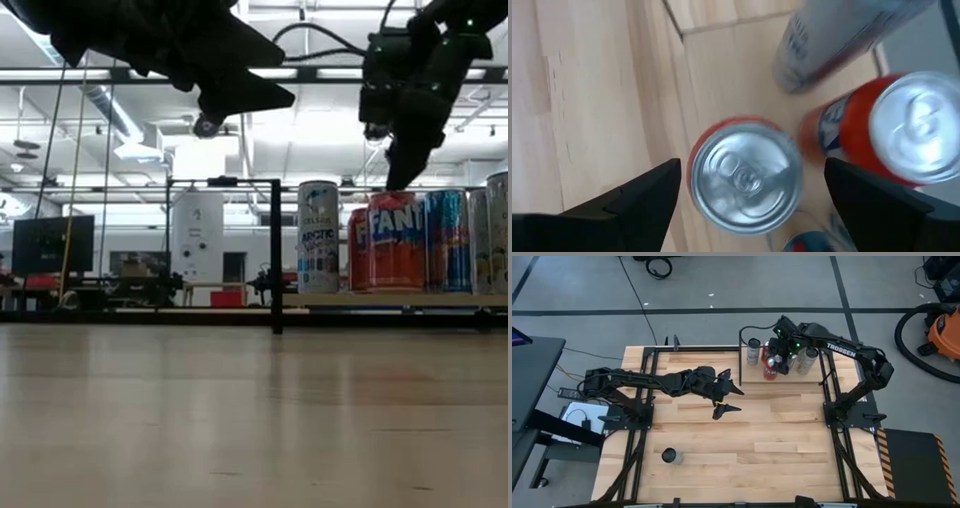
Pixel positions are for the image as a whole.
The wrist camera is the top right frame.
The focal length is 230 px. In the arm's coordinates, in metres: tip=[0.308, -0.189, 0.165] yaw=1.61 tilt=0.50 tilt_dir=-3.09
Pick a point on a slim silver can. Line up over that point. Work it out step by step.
Slim silver can: at (841, 42)
Going straight down, the gripper lands at: (756, 165)
Offset right in the picture: about 0.046 m
Offset up in the picture: about 0.063 m
Picture right, in the arm's axes = (cos(yaw), sin(yaw)) = (cos(1.61), sin(1.61)) = (-0.039, 0.999)
Picture up, in the arm's axes = (-sin(yaw), cos(yaw)) = (-0.999, -0.039)
Move = offset right * picture right + offset up * picture up = 0.046 * (-0.039, 0.999) + 0.063 * (-0.999, -0.039) = (-0.065, 0.043) m
Goal = tip + move = (0.308, -0.189) + (-0.065, 0.043) = (0.243, -0.146) m
Length of the move = sqrt((-0.065)^2 + 0.043^2) = 0.078 m
Already lined up (within 0.02 m)? 0.078 >= 0.02, so no
